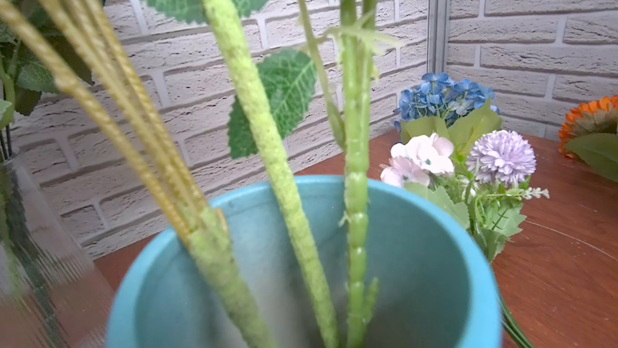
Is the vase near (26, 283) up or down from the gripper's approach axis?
down

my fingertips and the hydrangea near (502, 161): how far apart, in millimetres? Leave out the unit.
321

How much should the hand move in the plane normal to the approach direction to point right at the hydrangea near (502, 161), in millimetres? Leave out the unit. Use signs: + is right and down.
(201, 58)

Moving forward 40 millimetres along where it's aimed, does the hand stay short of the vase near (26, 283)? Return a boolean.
true

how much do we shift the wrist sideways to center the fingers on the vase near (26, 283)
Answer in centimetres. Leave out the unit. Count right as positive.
-21.3

